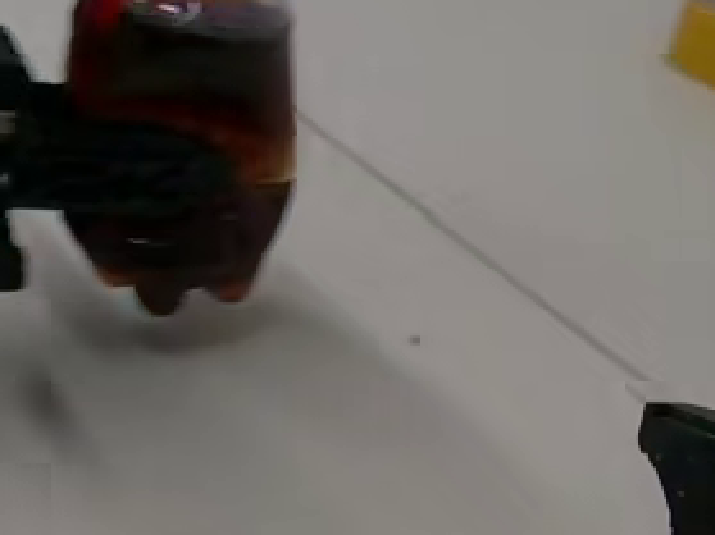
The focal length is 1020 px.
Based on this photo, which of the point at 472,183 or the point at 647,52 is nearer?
the point at 472,183

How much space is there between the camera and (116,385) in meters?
0.322

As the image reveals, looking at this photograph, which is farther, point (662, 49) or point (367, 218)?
point (662, 49)

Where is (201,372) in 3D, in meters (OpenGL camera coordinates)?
(-0.053, -0.036, -0.335)

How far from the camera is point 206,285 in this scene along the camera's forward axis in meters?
0.345

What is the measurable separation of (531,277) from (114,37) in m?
0.201

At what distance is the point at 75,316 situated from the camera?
34.8 centimetres

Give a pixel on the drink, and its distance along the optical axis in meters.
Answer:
(211, 67), 0.301 meters

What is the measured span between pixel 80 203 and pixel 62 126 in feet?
0.078

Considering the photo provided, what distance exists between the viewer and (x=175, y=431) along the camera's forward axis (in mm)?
310

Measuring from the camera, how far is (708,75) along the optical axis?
1.989ft

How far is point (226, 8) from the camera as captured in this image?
0.299m

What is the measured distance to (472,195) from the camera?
46.5 centimetres

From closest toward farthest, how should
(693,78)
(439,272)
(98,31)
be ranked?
(98,31) < (439,272) < (693,78)

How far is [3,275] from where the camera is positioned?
30.1 centimetres

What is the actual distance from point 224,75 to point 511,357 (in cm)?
14.7

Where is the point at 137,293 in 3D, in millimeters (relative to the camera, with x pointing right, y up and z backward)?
(-76, -9, -340)

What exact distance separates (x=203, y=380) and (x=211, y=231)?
0.163 ft
